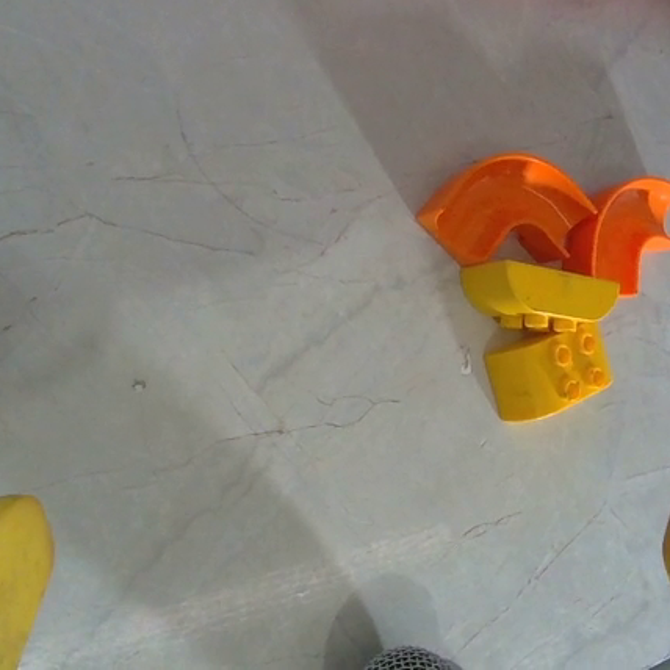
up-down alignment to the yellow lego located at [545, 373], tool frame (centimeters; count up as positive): -7.3
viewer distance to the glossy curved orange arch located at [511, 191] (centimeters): 27.0
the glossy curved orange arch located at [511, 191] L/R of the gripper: right
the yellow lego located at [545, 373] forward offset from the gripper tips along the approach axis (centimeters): 15.5
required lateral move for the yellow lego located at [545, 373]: right
